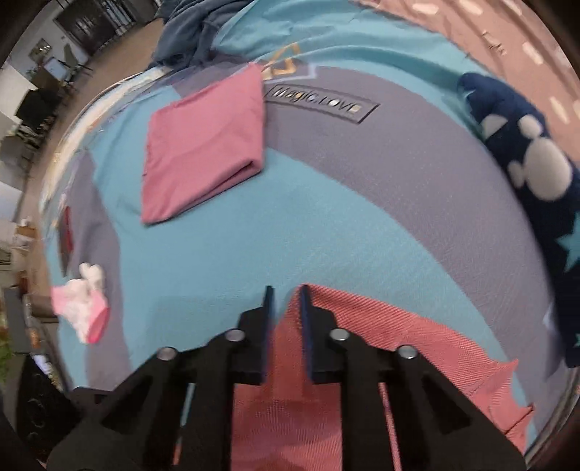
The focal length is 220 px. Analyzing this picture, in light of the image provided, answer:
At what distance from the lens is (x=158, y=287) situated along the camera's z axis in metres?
0.17

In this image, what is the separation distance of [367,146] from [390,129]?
0.03 m

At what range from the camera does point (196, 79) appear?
36.5cm

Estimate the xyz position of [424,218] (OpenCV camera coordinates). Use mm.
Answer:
(90, -11, 127)

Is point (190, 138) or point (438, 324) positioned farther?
point (190, 138)

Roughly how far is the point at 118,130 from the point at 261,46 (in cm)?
35.2

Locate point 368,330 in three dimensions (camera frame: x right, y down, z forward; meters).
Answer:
(0.043, 0.049, 0.104)

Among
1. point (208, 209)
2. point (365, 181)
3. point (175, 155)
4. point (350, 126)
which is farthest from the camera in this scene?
point (175, 155)

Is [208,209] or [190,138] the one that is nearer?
[208,209]

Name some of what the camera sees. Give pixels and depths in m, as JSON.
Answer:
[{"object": "folded pink garment", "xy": [206, 144], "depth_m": 0.240}, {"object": "salmon garment", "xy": [398, 331], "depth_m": 0.102}]

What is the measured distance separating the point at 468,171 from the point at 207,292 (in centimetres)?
23.1

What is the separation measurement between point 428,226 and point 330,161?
0.287 feet

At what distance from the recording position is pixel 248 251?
6.12 inches

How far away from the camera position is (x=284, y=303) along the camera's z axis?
13.2 cm

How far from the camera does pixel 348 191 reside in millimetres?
147

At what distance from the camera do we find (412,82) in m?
0.19

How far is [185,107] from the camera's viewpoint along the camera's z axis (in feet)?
1.06

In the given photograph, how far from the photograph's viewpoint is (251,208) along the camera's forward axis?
17.3 centimetres
